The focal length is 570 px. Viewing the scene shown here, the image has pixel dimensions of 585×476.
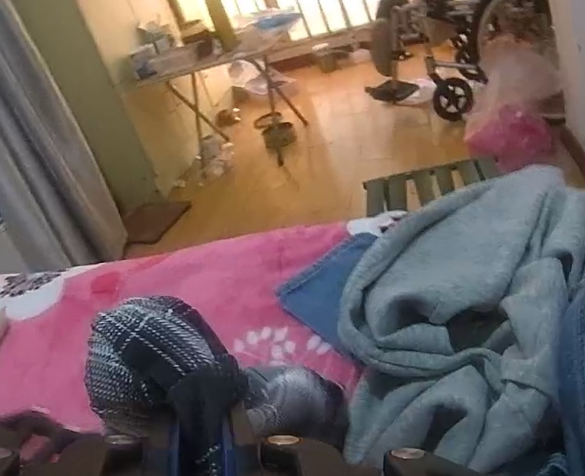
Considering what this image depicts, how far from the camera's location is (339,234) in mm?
643

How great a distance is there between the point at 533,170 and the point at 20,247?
5.004 feet

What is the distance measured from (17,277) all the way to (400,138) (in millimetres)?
1491

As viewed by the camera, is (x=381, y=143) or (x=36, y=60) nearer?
(x=36, y=60)

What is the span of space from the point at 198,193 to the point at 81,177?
524 mm

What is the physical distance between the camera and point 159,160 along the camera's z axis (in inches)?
82.58

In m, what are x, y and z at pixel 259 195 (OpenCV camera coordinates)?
(-0.110, -0.144, 1.960)

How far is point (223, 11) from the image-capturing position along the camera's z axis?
1.889 metres

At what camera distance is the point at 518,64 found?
1539 mm

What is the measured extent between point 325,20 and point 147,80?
136.2 cm

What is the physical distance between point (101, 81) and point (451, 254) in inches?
69.04

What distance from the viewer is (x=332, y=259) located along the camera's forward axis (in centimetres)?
59.9

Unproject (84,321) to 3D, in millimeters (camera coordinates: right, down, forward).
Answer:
(-250, 99, 658)

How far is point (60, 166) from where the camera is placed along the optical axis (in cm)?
161.4

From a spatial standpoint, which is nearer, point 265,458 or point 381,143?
point 265,458

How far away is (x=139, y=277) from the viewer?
0.701m

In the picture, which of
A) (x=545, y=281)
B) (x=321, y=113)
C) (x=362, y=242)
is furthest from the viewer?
(x=321, y=113)

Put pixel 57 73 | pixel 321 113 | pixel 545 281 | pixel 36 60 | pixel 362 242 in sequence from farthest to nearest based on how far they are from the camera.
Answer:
pixel 321 113 → pixel 57 73 → pixel 36 60 → pixel 362 242 → pixel 545 281

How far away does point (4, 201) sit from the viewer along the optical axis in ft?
4.975

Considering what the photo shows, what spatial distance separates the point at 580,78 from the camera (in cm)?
129.0

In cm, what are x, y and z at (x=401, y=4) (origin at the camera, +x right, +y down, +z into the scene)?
(45.0, -90.7, 210.8)

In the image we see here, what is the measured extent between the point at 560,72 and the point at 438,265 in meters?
1.381

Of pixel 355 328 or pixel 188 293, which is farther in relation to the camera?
pixel 188 293
